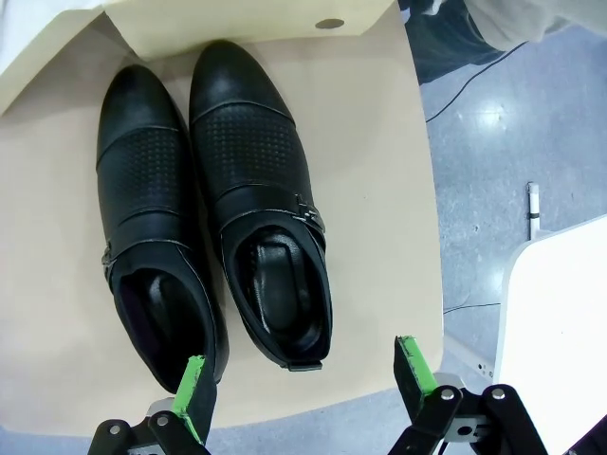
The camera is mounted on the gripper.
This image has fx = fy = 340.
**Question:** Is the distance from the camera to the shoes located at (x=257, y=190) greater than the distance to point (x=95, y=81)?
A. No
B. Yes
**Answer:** A.

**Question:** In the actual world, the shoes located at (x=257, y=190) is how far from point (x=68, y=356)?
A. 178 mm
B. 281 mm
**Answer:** B.

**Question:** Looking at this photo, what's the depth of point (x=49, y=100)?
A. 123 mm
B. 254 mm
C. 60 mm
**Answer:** B.

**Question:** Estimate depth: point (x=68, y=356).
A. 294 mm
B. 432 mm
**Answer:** A.

